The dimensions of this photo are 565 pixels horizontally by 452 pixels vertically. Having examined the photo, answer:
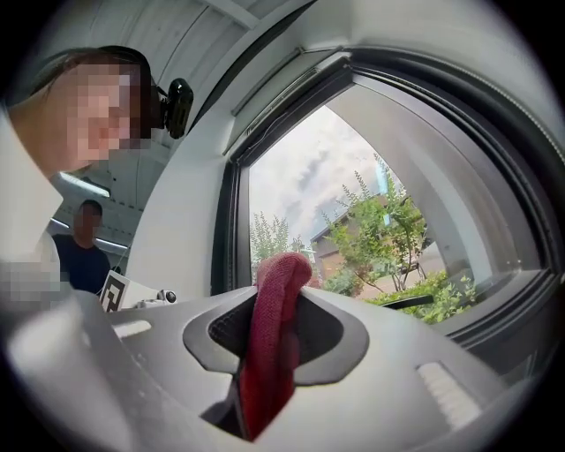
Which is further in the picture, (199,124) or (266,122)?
(199,124)

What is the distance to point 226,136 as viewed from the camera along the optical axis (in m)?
0.730

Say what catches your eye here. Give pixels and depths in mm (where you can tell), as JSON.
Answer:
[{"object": "cloth", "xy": [268, 340], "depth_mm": 70}, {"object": "dark shirt", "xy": [84, 257]}]

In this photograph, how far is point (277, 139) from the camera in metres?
0.584

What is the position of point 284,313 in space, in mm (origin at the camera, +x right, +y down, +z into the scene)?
(1, 62, 81)

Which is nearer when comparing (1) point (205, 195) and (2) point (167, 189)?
(2) point (167, 189)

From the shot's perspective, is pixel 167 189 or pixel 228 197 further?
pixel 228 197

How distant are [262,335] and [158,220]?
0.425 m

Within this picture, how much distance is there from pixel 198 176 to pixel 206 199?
11.6cm

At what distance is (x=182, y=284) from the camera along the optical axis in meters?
0.293

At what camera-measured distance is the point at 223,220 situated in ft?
1.545

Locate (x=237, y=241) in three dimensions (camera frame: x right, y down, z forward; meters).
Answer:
(-0.157, 0.062, 0.446)

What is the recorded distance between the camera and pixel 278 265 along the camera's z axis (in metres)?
0.084

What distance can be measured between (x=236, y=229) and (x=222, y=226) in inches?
2.11

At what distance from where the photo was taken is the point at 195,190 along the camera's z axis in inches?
17.47

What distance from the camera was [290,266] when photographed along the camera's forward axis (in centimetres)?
8.5

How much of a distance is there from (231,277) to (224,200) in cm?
30.1

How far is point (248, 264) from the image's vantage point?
43.8 centimetres
